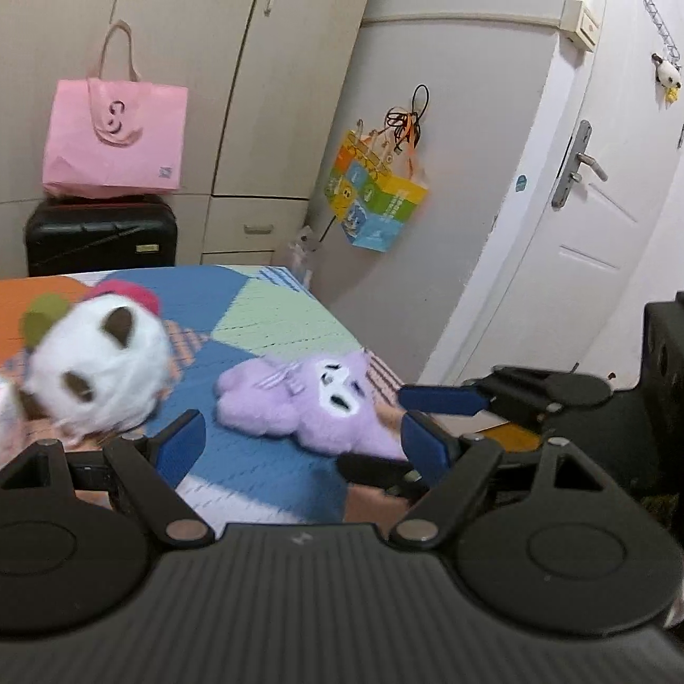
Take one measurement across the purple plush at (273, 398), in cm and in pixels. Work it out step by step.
True size ≈ 9.3 cm
Edges: (218, 396), (372, 403)
Size in the image = √((372 - 218)² + (403 - 396)²) = 154 px
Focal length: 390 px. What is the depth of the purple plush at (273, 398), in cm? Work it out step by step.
Depth = focal length × true size / size in the image = 390 × 9.3 / 154 = 23.6 cm
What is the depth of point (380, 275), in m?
0.996
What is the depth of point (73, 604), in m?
0.038
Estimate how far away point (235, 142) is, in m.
0.990
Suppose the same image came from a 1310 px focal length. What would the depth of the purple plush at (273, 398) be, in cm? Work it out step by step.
Depth = focal length × true size / size in the image = 1310 × 9.3 / 154 = 79.1 cm
